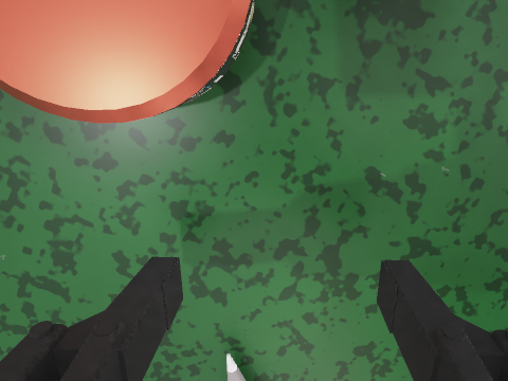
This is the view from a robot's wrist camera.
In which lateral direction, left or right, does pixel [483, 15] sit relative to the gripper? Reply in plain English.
With the gripper as reference, pixel [483, 15] sits to the right.
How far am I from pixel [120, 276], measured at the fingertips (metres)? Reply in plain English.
Measured at the fingertips, my distance to pixel [120, 276] is 0.074 metres.
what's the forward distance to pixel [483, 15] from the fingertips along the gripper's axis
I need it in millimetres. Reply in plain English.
Measured along the approach axis, the fingertips are short of pixel [483, 15] by 32 millimetres.
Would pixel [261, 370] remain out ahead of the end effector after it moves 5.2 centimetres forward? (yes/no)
No.
